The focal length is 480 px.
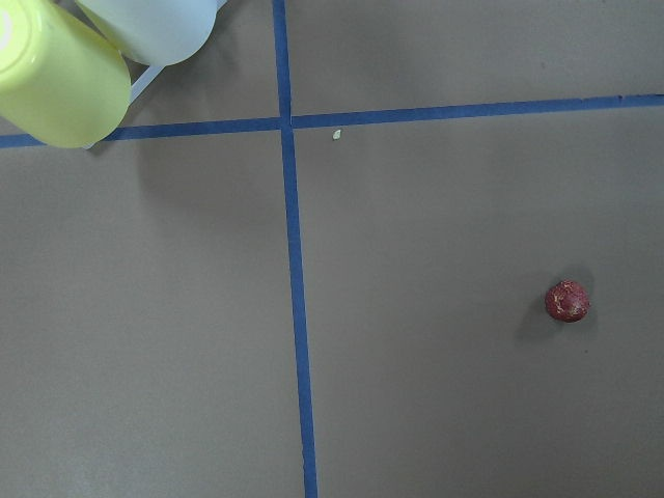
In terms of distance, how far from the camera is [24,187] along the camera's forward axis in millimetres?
374

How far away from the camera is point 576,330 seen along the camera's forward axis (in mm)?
379

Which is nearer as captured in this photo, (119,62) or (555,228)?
(119,62)

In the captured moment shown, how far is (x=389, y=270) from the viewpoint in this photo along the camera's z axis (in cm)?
37.8

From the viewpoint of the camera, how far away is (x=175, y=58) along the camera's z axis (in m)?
0.297

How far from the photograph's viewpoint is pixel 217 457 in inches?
14.78

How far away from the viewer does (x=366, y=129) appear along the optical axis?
37.8 centimetres

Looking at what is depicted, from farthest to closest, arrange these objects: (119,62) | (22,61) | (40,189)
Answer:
(40,189) > (119,62) > (22,61)

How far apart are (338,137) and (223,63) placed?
0.349ft

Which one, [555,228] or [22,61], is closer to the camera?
[22,61]

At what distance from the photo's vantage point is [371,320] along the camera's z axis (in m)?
0.377

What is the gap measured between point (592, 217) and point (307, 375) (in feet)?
0.840

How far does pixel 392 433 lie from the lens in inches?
14.85

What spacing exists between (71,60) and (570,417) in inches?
16.29

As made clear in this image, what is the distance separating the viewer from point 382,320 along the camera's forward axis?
37.7 cm

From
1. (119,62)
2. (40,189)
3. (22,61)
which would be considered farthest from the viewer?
(40,189)

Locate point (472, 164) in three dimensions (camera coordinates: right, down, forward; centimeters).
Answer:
(11.0, -6.9, 37.8)

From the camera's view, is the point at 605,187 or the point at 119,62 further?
the point at 605,187

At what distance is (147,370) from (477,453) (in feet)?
0.872

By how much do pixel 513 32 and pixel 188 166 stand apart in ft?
0.904

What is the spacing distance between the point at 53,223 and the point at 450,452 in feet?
1.173

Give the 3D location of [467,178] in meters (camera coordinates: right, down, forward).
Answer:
(0.106, -0.057, 0.378)

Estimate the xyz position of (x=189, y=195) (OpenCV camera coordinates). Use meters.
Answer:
(-0.111, -0.044, 0.376)
